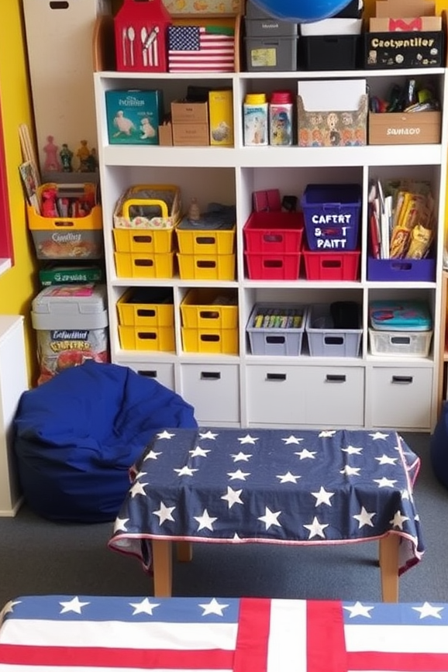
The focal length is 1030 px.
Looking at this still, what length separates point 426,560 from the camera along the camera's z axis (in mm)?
3613

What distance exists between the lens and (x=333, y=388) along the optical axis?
182 inches

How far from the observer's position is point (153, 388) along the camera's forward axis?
14.5 feet

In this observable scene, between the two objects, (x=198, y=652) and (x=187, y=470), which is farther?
(x=187, y=470)

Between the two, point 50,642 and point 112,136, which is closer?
point 50,642

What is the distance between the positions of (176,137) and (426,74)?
1.09m

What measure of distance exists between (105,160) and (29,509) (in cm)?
155

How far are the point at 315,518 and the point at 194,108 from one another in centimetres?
213

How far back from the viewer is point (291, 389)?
15.2ft

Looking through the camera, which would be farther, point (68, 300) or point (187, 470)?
point (68, 300)

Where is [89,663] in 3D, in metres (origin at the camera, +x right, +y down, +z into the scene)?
(-0.28, 0.69, 2.16)

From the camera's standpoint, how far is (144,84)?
4774 mm

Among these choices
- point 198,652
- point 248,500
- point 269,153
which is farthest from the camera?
point 269,153

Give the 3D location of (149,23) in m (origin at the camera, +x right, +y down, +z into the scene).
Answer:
(-0.31, -1.32, 4.41)

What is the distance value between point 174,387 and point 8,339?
100 cm

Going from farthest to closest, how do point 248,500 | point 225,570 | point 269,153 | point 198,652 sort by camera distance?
1. point 269,153
2. point 225,570
3. point 248,500
4. point 198,652

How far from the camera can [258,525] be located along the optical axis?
2.99 meters

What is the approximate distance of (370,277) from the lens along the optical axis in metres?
4.55

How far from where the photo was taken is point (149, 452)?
10.9 ft

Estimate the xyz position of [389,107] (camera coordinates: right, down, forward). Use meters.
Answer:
(0.72, -0.99, 4.48)

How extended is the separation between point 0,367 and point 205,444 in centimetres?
99

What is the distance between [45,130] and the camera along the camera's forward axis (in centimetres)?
476

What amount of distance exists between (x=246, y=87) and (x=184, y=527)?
7.58 ft
